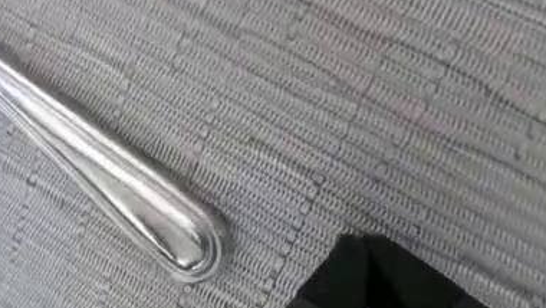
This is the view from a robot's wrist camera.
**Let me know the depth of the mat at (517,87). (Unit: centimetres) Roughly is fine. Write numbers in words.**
nine centimetres

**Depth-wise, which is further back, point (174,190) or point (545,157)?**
point (174,190)

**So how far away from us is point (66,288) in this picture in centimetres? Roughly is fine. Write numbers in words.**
fourteen centimetres

